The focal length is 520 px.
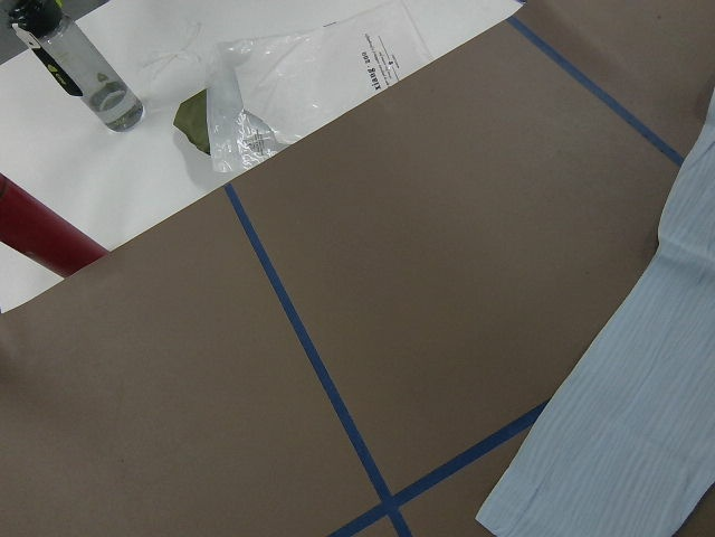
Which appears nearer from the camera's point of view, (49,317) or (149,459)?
(149,459)

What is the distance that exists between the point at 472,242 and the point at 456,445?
0.194 m

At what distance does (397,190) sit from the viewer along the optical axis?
0.562 metres

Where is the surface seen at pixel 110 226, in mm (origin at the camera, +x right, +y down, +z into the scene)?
(-368, -67, 771)

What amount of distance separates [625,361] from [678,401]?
47 millimetres

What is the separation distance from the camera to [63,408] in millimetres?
537

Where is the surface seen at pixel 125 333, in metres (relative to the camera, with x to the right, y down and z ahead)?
(-0.250, 0.067, 0.560)

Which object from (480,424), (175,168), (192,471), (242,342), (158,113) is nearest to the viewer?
(480,424)

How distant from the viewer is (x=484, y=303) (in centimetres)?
48.5

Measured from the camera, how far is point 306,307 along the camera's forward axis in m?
0.525

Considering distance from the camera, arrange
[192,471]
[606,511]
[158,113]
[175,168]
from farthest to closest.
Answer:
[158,113], [175,168], [192,471], [606,511]

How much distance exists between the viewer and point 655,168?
1.656ft

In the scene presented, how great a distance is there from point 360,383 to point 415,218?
17.9 cm

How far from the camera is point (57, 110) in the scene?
91.5 cm

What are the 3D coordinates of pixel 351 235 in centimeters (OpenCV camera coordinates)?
(-0.7, -3.8, 55.0)

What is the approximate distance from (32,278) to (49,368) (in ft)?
0.785

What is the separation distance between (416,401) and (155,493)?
254 mm

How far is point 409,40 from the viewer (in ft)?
2.612

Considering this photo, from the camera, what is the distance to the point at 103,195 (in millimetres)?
801

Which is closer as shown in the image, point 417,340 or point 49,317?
point 417,340

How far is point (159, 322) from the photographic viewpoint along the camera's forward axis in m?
0.557

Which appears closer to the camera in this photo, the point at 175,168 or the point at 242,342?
the point at 242,342

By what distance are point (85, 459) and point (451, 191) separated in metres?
0.454
